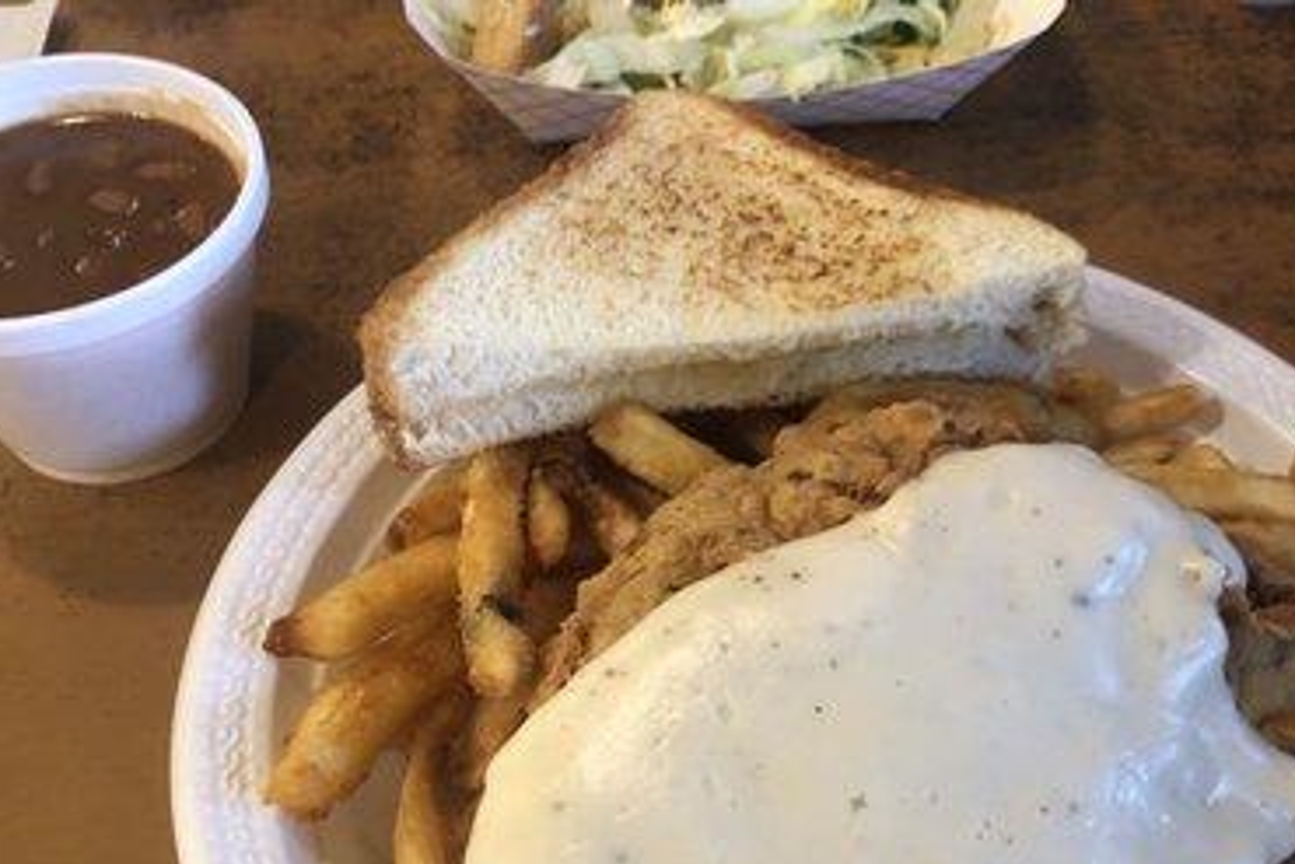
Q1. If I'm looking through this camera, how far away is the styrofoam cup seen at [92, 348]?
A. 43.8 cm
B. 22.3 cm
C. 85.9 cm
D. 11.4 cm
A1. A

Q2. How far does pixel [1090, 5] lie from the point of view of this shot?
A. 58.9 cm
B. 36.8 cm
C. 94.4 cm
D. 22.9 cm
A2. A

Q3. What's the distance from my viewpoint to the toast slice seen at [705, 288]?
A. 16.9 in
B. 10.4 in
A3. A

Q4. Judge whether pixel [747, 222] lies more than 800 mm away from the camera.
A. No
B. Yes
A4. A

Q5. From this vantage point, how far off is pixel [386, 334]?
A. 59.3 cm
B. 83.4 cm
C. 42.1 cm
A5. C

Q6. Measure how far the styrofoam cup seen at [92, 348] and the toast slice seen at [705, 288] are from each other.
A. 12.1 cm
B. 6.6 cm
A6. A

